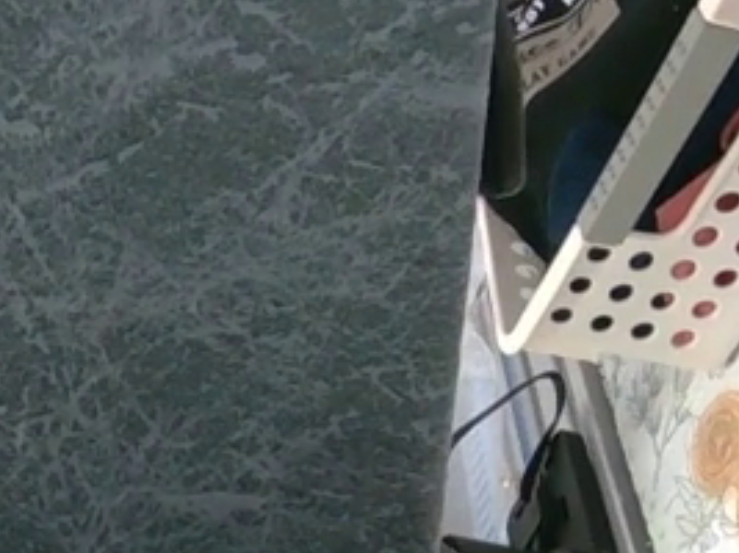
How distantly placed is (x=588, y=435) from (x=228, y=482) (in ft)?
1.594

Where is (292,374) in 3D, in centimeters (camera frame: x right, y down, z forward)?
(-0.7, 0.9, 10.8)

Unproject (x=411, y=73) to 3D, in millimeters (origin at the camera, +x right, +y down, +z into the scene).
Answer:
(3, -17, 106)

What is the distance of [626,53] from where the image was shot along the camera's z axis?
0.428 metres

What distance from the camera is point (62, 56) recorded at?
100 mm

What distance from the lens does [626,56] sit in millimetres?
427

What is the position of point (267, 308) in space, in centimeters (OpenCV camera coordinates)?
(-0.9, 0.3, 10.7)

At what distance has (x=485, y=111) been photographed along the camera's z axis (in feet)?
0.358

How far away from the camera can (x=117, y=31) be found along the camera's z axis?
0.100 meters

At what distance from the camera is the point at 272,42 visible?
0.103 m

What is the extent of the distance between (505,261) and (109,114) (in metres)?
0.412

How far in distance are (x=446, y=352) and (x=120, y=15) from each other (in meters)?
0.041

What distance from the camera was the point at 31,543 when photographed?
106 mm

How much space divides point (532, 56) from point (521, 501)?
0.756ft

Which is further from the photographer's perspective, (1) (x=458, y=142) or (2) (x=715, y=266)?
(2) (x=715, y=266)

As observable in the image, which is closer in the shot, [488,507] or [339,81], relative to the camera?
[339,81]

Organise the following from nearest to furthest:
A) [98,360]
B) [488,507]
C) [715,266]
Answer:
[98,360], [715,266], [488,507]

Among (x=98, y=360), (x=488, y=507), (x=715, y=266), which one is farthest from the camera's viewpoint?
(x=488, y=507)

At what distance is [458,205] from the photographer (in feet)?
0.357

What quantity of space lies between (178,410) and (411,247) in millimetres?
25

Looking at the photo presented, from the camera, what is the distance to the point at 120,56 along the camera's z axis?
0.330 ft
